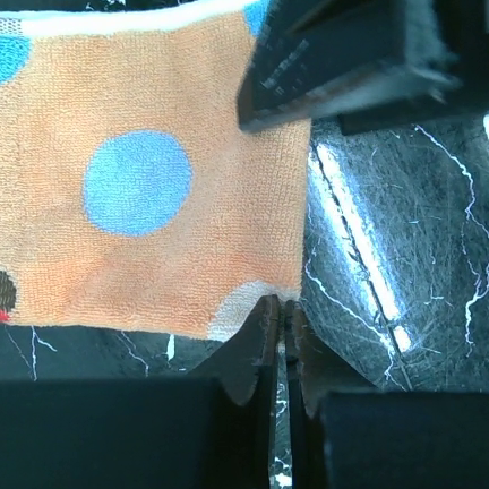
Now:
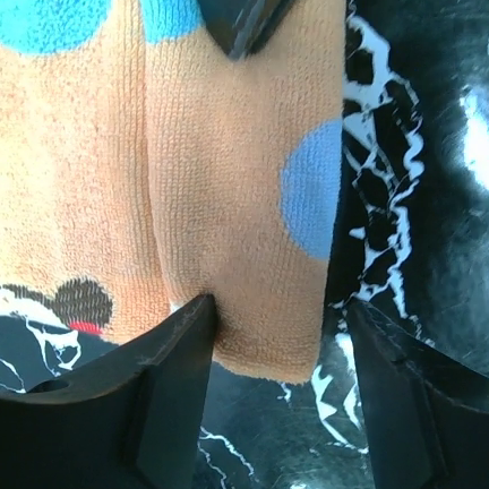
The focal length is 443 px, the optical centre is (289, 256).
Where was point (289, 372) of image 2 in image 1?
hidden
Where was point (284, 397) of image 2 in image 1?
hidden
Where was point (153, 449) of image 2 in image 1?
on the gripper
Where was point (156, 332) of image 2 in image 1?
on the gripper
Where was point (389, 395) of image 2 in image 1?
on the gripper
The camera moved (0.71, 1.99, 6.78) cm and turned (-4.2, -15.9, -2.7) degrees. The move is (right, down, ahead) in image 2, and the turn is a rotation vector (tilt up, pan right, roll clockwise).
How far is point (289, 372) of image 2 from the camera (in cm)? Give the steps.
In image 1: hidden, so can't triangulate
Depth ≈ 14.6 cm
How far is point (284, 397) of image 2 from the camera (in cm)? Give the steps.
In image 1: hidden, so can't triangulate
Depth ≈ 17.0 cm
